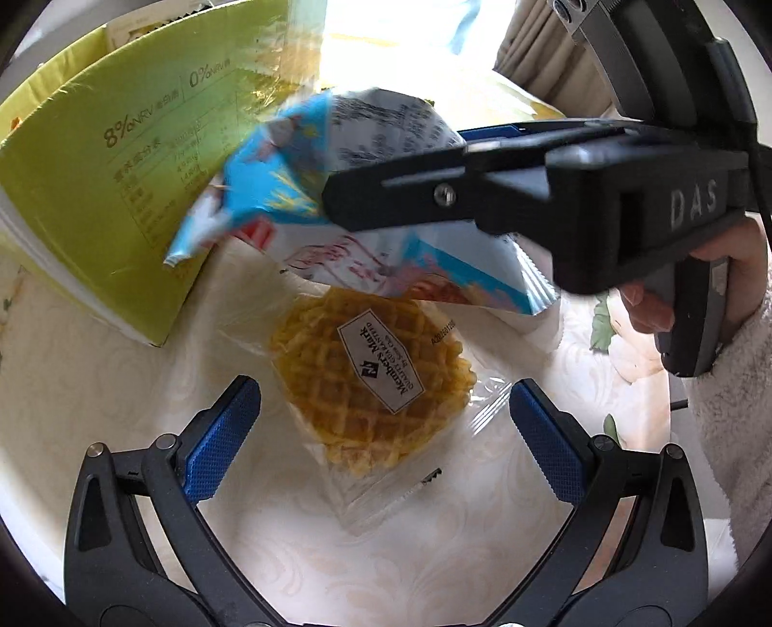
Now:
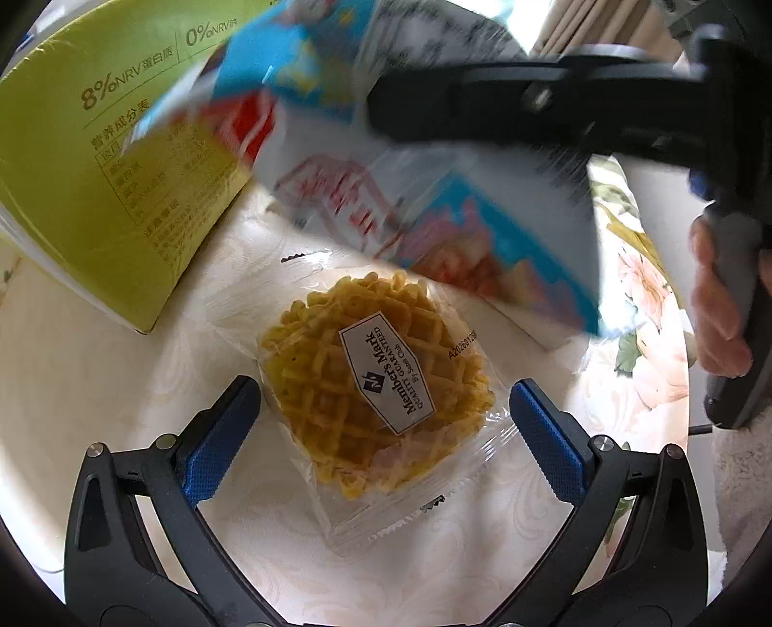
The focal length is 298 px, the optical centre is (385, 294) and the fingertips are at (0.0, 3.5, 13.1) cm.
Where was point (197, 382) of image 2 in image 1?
[209, 386]
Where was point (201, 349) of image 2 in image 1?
[212, 356]
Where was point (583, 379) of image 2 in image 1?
[558, 357]
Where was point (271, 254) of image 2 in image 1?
[269, 267]
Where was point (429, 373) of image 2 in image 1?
[416, 358]
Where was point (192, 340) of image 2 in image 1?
[202, 349]
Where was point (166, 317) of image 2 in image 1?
[177, 330]
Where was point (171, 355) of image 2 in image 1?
[184, 364]
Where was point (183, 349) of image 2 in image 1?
[195, 358]
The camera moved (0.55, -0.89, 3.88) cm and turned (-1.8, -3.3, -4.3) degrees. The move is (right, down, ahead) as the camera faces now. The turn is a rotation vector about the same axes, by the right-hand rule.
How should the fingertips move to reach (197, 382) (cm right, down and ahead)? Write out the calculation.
In image 1: (209, 386)
Lens distortion: too large to triangulate
Depth by eye ≈ 21.0 cm
Right of the camera ≈ -16.1 cm
Down from the camera ≈ 7.6 cm
From the fingertips = (right, down, depth) - fingertips = (-16.1, 7.6, 21.0) - (0.0, 3.5, 13.1) = (-16.1, 4.1, 7.9) cm
Between the fingers? no
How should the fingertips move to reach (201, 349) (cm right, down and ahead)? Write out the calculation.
In image 1: (212, 356)
Lens distortion: too large to triangulate
Depth by eye ≈ 22.2 cm
Right of the camera ≈ -16.1 cm
Down from the camera ≈ 4.9 cm
From the fingertips = (right, down, depth) - fingertips = (-16.1, 4.9, 22.2) - (0.0, 3.5, 13.1) = (-16.1, 1.4, 9.1) cm
Between the fingers? no
